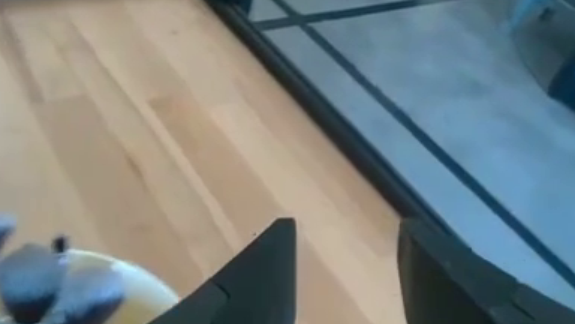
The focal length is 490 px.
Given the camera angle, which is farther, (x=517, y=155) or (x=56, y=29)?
(x=517, y=155)

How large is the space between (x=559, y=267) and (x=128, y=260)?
6.036 ft

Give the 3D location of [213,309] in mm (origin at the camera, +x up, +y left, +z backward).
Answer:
(-20, 10, -67)

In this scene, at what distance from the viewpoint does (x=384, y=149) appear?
1989 mm

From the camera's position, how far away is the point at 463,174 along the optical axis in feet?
6.592

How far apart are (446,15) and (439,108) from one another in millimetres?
1033

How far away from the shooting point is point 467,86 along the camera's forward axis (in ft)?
8.250

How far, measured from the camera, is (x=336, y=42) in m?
2.472

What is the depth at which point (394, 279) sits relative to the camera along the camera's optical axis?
43.0 centimetres

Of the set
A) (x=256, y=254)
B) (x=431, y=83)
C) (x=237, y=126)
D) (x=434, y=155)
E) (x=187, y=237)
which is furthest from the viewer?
(x=431, y=83)

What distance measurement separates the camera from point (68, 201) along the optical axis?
395 millimetres

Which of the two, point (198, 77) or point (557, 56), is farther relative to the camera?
point (557, 56)

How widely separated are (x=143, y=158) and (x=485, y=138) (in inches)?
81.77

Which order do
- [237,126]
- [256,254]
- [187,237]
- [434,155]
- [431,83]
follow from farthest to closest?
1. [431,83]
2. [434,155]
3. [237,126]
4. [187,237]
5. [256,254]

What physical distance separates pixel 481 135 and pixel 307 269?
204.4 centimetres

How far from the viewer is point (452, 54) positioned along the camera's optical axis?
270.9cm

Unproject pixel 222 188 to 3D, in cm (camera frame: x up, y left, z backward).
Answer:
(-2.4, 5.9, -44.8)

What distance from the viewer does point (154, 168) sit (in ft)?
1.452

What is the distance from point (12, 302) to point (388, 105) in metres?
2.149

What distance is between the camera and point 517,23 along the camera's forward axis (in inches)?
122.22

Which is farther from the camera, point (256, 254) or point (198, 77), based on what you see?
point (198, 77)

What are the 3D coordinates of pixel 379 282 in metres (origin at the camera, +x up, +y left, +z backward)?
(-0.105, -0.080, -0.423)

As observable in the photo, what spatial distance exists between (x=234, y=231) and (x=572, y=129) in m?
2.591
